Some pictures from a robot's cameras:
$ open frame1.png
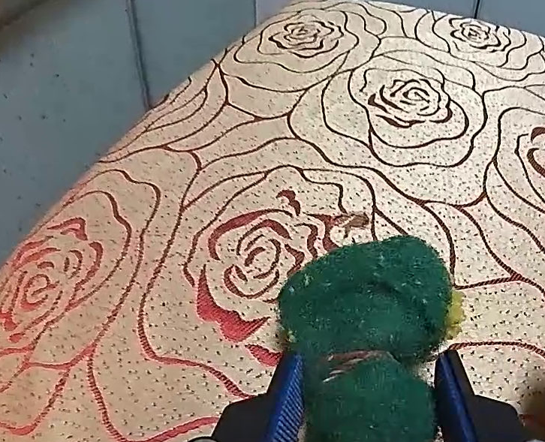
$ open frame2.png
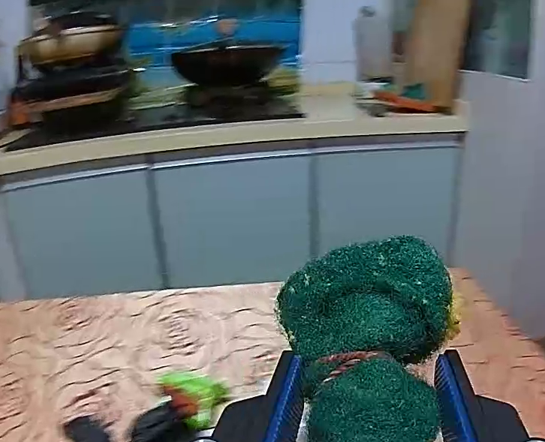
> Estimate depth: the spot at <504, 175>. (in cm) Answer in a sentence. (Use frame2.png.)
Relative to the camera, the spot at <504, 175> sits at a depth of 92.4 cm.
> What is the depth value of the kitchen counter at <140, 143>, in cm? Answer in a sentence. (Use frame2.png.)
The distance between the camera and the kitchen counter at <140, 143> comes out to 95.5 cm.
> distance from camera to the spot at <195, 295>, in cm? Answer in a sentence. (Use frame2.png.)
The spot at <195, 295> is at a depth of 52.8 cm.
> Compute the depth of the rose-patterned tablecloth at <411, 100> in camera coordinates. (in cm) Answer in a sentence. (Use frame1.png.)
The distance from the camera to the rose-patterned tablecloth at <411, 100> is 25.9 cm.
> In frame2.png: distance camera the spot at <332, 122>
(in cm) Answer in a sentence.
The distance between the camera and the spot at <332, 122> comes out to 101.1 cm.
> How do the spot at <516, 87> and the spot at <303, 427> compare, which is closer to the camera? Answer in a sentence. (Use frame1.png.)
Weighing the spot at <516, 87> against the spot at <303, 427> for camera distance, the nearer is the spot at <303, 427>.
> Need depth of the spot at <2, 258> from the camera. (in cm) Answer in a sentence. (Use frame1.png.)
The spot at <2, 258> is at a depth of 37.9 cm.
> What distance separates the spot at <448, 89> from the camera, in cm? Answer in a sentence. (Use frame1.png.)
The z-distance from the camera to the spot at <448, 89> is 27.0 cm.
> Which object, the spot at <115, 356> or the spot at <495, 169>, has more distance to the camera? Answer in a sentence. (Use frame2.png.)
Depth comparison of the spot at <115, 356> and the spot at <495, 169>: the farther is the spot at <495, 169>.
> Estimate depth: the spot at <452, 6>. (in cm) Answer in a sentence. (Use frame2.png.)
Along the camera's viewing axis, the spot at <452, 6> is 100.5 cm out.
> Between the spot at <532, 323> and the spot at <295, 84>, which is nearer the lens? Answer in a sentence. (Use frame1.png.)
Of the spot at <295, 84> and the spot at <532, 323>, nearest the camera position is the spot at <532, 323>.
